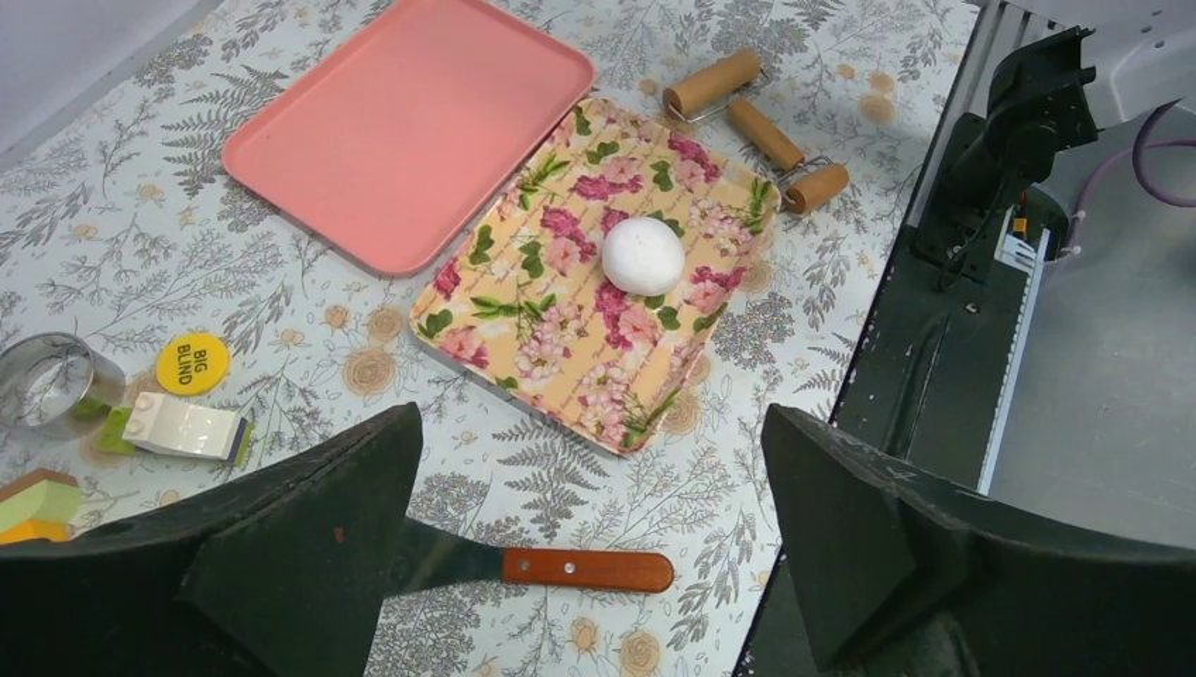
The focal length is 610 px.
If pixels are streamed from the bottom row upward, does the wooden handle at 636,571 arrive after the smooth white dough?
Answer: no
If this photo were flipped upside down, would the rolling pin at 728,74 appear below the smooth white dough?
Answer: yes
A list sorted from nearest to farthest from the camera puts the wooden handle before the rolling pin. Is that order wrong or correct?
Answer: correct
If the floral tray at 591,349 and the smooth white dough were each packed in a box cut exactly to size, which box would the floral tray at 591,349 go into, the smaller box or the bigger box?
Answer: the bigger box
